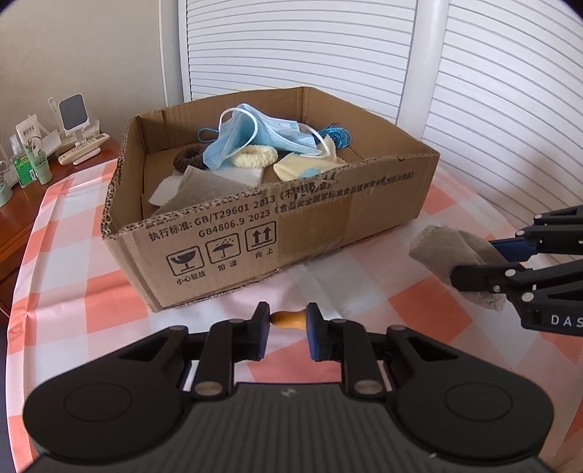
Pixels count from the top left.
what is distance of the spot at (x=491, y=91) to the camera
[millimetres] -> 272 mm
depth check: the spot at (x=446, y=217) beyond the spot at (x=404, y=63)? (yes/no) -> no
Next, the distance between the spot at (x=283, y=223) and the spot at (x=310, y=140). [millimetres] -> 161 mm
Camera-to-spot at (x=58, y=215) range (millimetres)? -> 242 mm
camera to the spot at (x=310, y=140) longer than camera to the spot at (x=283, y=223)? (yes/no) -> yes
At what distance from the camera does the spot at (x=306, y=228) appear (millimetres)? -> 180 mm
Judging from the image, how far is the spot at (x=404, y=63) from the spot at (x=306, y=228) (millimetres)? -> 411 mm
